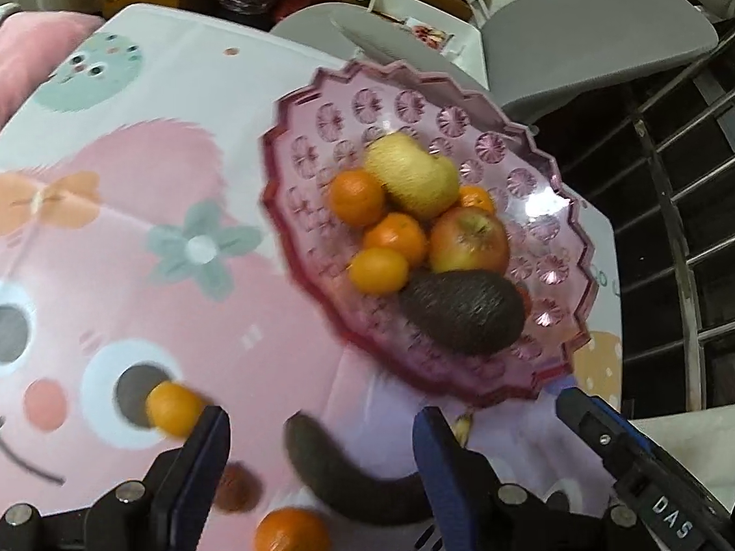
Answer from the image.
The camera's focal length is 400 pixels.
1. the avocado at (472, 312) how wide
roughly 5.0 centimeters
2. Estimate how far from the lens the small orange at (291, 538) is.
roughly 19.3 centimeters
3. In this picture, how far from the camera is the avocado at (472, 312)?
roughly 22.2 centimeters
